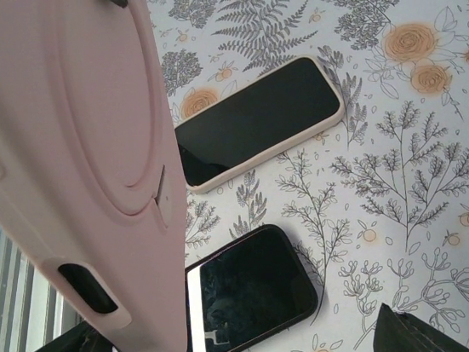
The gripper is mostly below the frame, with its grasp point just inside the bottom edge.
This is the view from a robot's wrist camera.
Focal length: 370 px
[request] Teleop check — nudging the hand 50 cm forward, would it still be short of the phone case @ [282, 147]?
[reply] No.
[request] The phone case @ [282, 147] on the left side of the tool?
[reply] No.
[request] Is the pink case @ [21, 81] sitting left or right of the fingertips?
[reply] Left.
